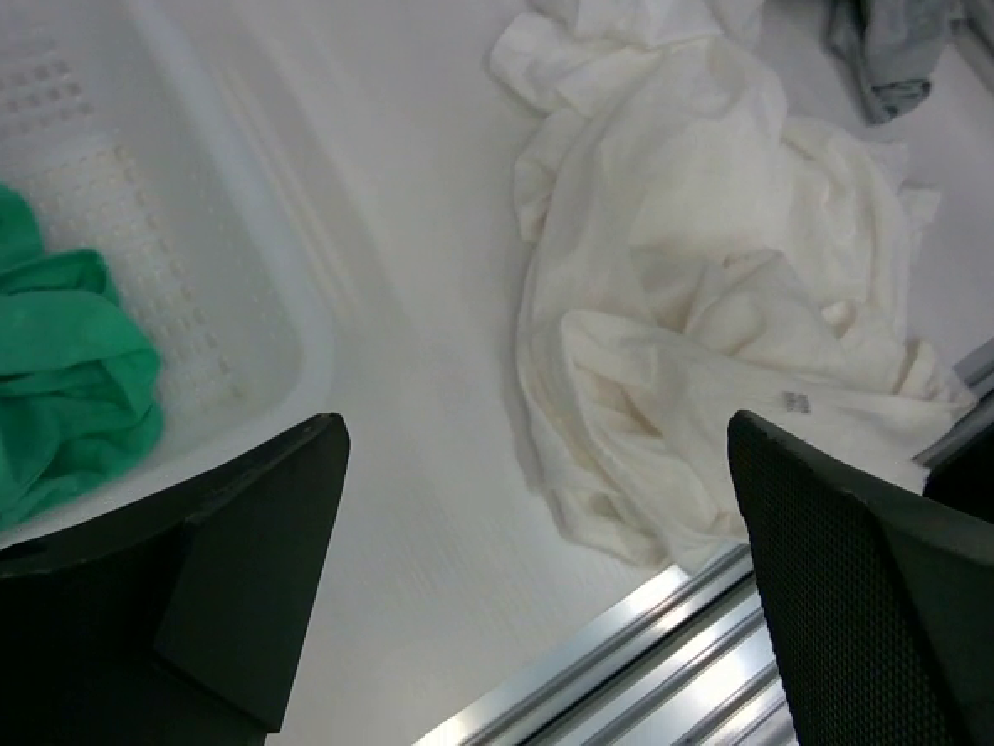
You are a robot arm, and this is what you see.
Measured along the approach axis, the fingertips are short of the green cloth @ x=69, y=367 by 108 millimeters.
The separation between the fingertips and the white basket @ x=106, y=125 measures 362 millimeters.
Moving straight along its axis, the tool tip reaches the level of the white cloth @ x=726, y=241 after 251 millimeters.
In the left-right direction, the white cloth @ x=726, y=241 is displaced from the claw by 128 millimeters right.
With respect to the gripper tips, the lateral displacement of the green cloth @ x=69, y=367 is 221 millimeters left.
